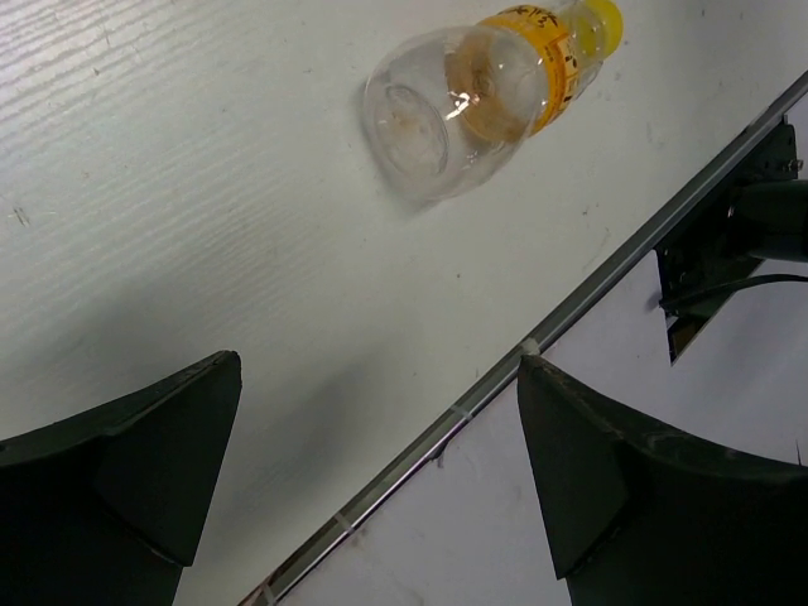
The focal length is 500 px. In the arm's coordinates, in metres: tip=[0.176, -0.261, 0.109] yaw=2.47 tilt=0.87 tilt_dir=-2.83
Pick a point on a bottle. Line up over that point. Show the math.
Bottle: at (458, 95)
Spot straight below the gripper: (271, 310)
Error right in the image: about 0.078 m
Error up in the image: about 0.095 m
Image right, in the arm's axes = (cos(yaw), sin(yaw)) = (cos(2.47), sin(2.47)) = (-0.783, 0.622)
Image up, in the arm's axes = (-sin(yaw), cos(yaw)) = (-0.622, -0.783)
Move = error right * image right + error up * image up = 0.078 * (-0.783, 0.622) + 0.095 * (-0.622, -0.783) = (-0.120, -0.026) m
Goal = tip + move = (0.176, -0.261) + (-0.120, -0.026) = (0.056, -0.287) m
Length of the move = sqrt((-0.120)^2 + (-0.026)^2) = 0.123 m
Already lined up (within 0.02 m)? 0.123 >= 0.02, so no
